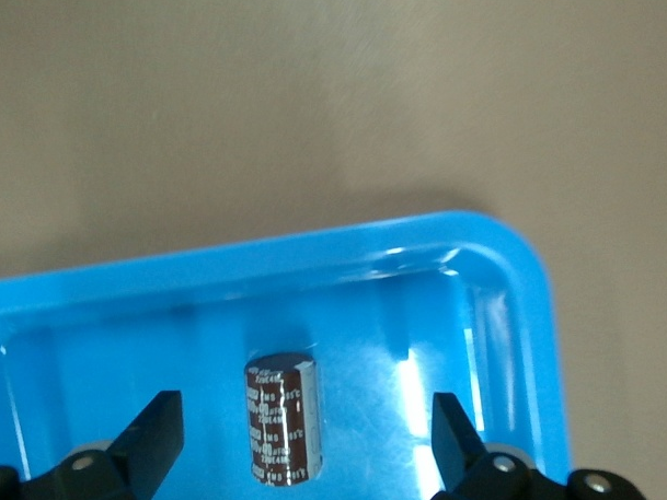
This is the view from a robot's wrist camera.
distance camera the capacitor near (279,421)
16.3 cm, roughly.
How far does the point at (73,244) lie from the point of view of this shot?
Maybe 19.1 cm.
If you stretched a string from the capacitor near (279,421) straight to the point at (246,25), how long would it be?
That's roughly 16.6 cm.
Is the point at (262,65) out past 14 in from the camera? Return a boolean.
False
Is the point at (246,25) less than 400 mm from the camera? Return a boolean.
True
